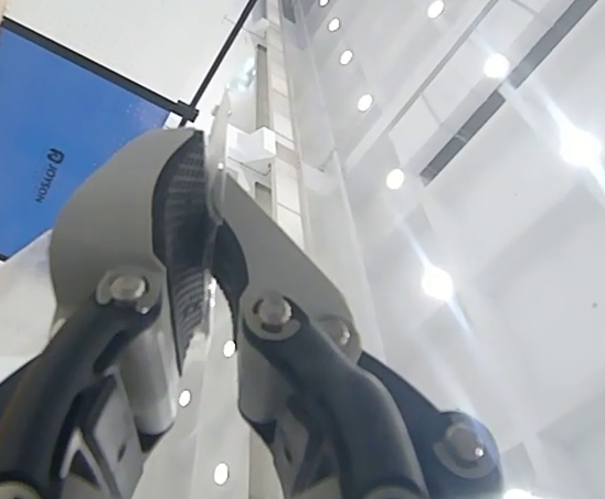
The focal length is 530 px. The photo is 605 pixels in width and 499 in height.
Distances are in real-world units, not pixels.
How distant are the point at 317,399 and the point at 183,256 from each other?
1.70 inches

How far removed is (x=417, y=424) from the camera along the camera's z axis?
0.274ft

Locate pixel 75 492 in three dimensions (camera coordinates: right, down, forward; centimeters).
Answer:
(-2.8, 3.1, 6.6)

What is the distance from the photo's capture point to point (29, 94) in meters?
2.368

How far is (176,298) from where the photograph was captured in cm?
10.3

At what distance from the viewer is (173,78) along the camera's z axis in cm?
238.4

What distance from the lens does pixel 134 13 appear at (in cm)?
217.4

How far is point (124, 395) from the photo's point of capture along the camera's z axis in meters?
0.089

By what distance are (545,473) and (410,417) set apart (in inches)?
220.30

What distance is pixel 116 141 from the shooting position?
2.564 metres

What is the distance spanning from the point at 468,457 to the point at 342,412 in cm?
1.8

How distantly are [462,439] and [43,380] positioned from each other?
0.195ft

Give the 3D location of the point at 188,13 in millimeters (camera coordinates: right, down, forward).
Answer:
(-490, -1048, 2200)

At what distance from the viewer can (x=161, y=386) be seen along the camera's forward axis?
96 millimetres

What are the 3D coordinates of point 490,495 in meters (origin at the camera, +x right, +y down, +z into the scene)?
(0.024, 0.031, 0.076)

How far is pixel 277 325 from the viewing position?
8.9cm
